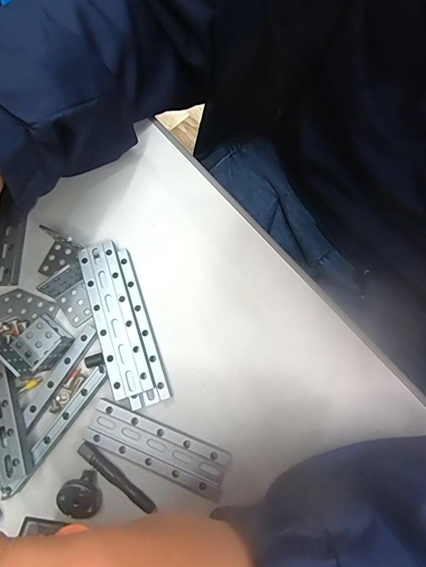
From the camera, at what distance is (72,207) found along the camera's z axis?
0.255m

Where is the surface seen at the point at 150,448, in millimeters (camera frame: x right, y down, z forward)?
(-35, 93, 211)

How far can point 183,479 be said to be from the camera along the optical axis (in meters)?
0.201

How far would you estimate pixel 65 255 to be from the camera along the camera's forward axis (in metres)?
0.248

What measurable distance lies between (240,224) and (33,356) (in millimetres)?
151

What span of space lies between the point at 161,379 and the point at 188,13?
9.46 inches

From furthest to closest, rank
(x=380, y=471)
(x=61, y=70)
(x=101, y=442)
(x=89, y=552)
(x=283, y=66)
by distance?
1. (x=283, y=66)
2. (x=101, y=442)
3. (x=61, y=70)
4. (x=380, y=471)
5. (x=89, y=552)

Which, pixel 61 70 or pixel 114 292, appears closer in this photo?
pixel 61 70

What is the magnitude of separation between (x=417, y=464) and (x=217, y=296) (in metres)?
0.132

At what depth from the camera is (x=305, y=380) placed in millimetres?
220

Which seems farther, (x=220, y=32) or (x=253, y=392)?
(x=220, y=32)

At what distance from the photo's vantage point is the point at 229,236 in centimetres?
24.1

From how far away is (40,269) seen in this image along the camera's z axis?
0.802 ft

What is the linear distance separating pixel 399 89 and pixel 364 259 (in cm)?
18.2

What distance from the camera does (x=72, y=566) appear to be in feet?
0.353

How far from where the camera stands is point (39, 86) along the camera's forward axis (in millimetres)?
172

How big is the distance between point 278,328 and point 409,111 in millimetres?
152

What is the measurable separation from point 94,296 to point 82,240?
4.4cm

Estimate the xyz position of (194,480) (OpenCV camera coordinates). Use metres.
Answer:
(-0.010, 0.105, 0.200)

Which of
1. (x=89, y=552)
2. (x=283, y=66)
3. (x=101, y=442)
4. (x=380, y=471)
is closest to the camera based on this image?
(x=89, y=552)

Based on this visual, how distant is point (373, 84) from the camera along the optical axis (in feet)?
0.754

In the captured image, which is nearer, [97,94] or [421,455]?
[421,455]

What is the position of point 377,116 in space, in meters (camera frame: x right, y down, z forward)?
(0.107, -0.109, 0.242)
